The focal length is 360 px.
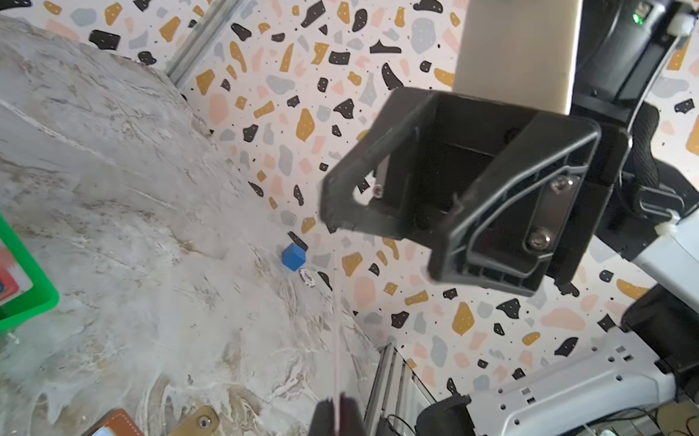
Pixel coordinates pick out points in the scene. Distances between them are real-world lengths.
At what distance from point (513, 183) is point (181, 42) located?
83.0 centimetres

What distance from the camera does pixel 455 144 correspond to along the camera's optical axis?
16.8 cm

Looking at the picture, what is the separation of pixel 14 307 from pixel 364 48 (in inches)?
26.29

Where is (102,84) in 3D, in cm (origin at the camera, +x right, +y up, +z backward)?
(-37.7, 19.1, -53.1)

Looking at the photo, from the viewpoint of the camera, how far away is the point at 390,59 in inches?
28.22

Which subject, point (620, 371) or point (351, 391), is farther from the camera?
point (351, 391)

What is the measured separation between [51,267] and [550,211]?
373 millimetres

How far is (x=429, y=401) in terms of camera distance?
2.478ft

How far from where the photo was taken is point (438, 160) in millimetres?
175

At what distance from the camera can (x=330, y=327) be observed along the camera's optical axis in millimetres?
615

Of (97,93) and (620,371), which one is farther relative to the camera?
(97,93)

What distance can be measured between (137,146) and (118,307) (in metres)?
0.266

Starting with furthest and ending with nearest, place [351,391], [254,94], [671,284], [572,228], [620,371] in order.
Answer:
1. [254,94]
2. [351,391]
3. [620,371]
4. [671,284]
5. [572,228]

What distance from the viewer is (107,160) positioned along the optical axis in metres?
0.438

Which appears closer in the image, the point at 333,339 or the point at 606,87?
the point at 606,87

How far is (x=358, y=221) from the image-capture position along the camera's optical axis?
13.9 cm

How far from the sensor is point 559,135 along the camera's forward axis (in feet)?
0.435

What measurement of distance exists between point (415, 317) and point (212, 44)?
710 mm

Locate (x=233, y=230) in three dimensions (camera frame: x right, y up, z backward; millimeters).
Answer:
(-186, -20, -566)

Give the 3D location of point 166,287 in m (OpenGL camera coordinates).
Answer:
(-0.201, -0.071, -0.386)

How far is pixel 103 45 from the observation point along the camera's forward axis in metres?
0.623

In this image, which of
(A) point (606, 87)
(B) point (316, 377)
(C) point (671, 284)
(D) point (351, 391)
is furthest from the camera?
(D) point (351, 391)

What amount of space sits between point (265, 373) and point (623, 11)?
432 mm
